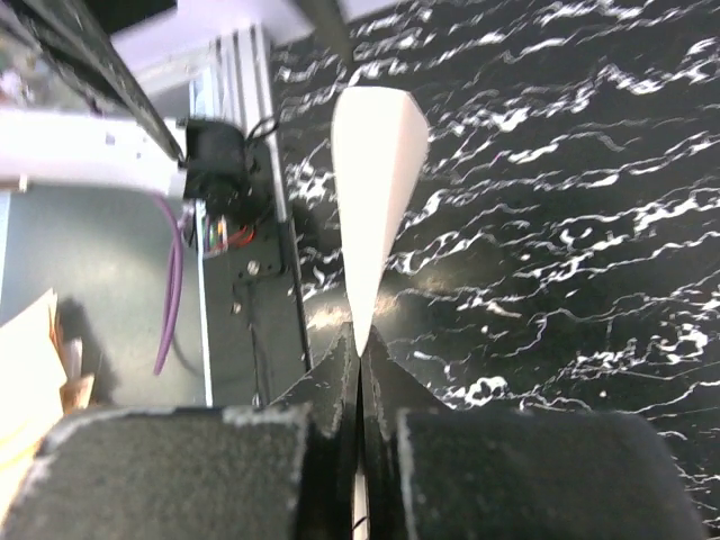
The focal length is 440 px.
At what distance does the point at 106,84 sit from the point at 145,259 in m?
0.459

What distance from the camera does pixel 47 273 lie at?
641 millimetres

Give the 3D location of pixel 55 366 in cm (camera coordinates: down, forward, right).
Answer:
(11.3, 53.8, -38.1)

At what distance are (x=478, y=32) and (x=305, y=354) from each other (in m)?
0.468

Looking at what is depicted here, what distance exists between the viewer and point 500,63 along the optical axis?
1.805 ft

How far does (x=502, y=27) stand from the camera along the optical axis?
56.4 centimetres

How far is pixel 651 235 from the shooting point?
1.479 ft

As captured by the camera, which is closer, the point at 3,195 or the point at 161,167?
the point at 161,167

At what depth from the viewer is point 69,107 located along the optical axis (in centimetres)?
69.3

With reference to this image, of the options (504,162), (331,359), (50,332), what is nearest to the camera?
(331,359)

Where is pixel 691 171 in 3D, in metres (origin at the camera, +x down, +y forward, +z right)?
(-0.109, 0.458, 0.344)

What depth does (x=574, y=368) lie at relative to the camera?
43.5 centimetres

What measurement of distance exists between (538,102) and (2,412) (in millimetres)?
754

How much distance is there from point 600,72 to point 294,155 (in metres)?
0.388

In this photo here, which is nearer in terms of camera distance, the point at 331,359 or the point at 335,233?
the point at 331,359

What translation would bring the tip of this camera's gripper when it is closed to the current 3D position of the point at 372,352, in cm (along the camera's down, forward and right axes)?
(0.1, -3.5, 0.4)

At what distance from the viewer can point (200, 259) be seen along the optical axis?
0.578 metres

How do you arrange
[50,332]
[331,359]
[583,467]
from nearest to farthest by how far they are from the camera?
[583,467] < [331,359] < [50,332]

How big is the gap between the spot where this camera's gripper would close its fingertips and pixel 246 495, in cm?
11.1

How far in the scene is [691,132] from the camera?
18.47 inches

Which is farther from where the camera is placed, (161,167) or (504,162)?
(504,162)

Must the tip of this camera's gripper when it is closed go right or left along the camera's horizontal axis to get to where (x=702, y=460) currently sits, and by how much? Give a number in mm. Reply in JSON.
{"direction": "right", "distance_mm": 26}

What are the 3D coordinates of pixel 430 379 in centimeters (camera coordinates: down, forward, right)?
(11.1, 46.6, 7.0)

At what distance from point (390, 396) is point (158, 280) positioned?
0.574 meters

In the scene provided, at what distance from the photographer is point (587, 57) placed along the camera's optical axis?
0.523 meters

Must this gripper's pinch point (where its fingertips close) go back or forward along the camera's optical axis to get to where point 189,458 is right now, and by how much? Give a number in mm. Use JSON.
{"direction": "back", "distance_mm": 117}

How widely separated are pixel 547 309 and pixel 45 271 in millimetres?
688
